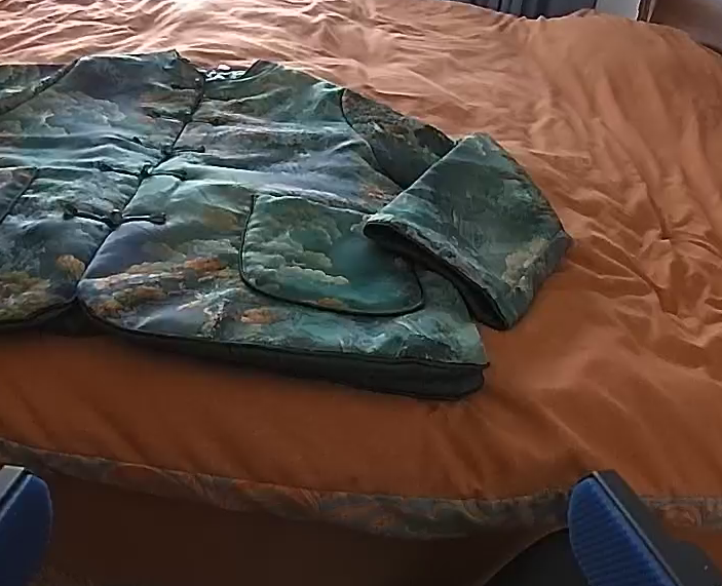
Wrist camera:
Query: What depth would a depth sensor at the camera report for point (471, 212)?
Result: It's about 66 centimeters away.
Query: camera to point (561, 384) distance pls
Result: 52 centimeters or so.
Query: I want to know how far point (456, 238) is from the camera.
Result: 62 centimeters.
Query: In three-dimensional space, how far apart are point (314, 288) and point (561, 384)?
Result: Best guess: 23 centimeters.
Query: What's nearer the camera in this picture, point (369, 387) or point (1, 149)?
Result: Point (369, 387) is nearer.
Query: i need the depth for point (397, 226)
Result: Its depth is about 57 centimeters.
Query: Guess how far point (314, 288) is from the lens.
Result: Maybe 51 centimeters.
